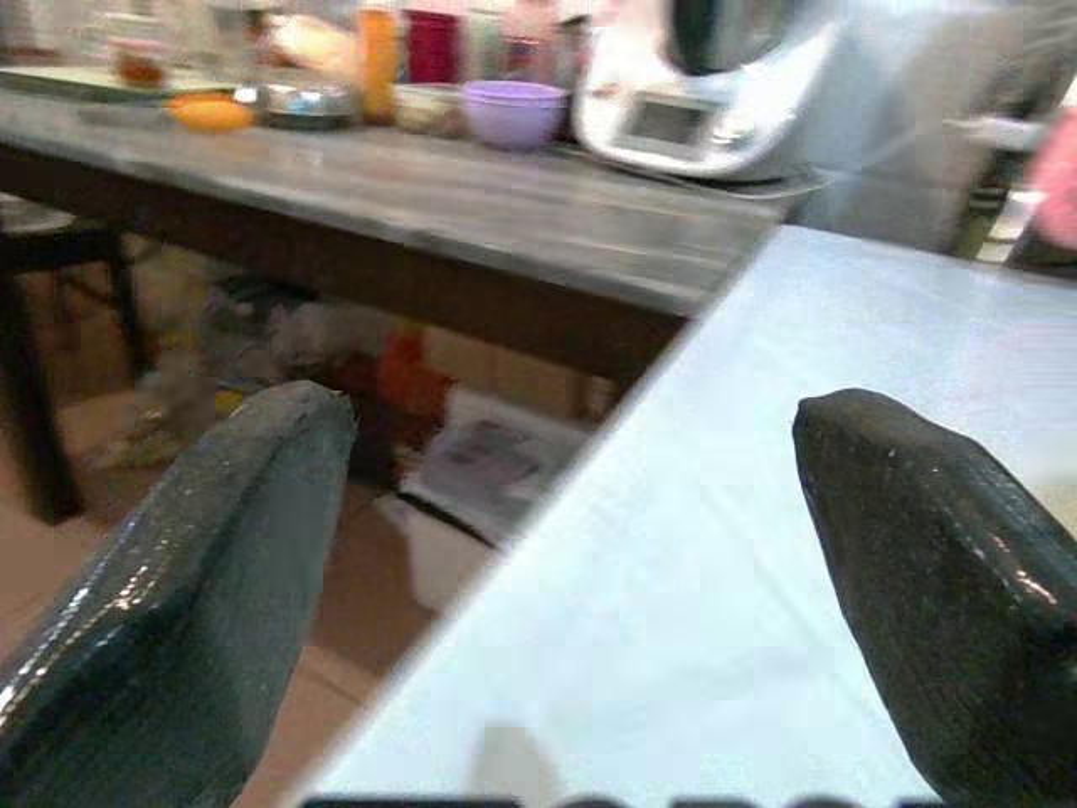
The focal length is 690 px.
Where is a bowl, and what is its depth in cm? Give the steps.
Position in the image: (514, 116)
Endpoints: (466, 115), (562, 115)
Apparent span = 562 - 466 = 96 px
Physical span ≈ 12.9 cm
Distance = focal length * physical span / apparent span = 690 * 12.9 / 96 = 92.7 cm
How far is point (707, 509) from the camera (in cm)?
24.9
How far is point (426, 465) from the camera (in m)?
1.030
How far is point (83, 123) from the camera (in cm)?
80.3
